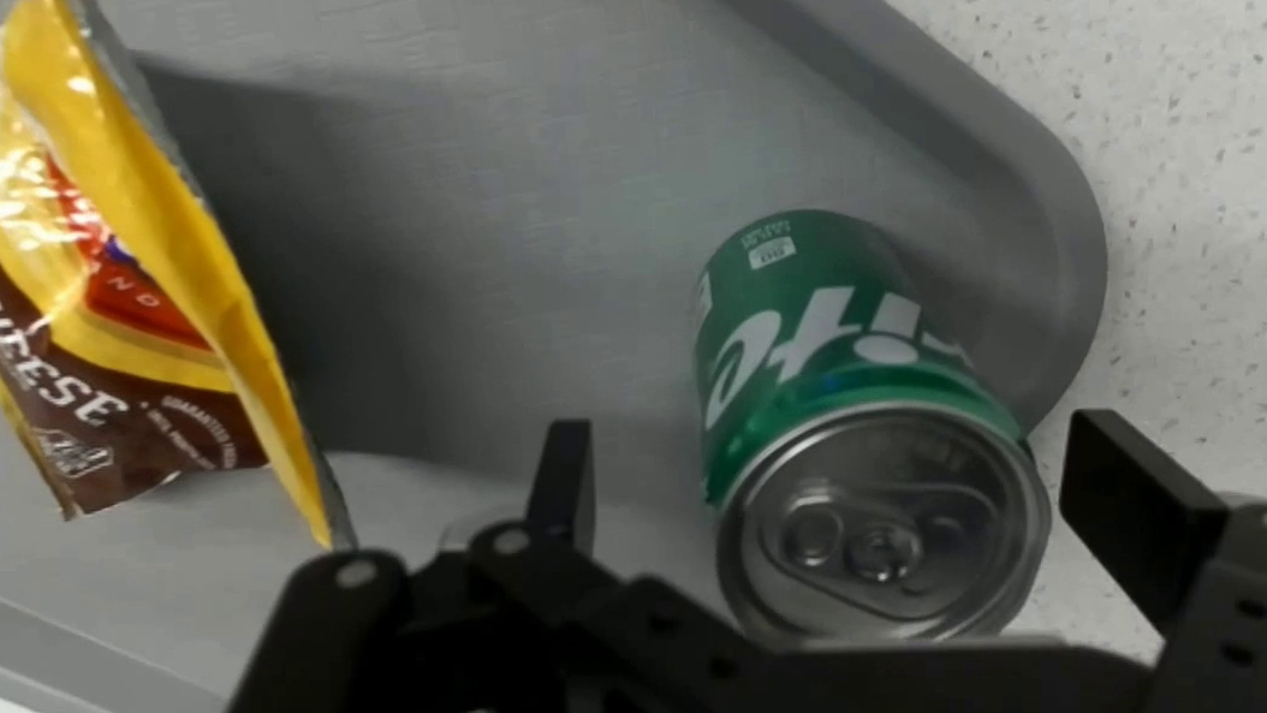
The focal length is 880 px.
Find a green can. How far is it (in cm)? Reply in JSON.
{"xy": [837, 409], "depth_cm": 13.3}
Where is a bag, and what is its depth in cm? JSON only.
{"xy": [91, 312], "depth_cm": 18.9}
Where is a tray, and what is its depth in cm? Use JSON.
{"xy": [512, 167], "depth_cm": 22.0}
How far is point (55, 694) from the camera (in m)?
0.27
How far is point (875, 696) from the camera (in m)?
0.09
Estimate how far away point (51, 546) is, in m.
0.27
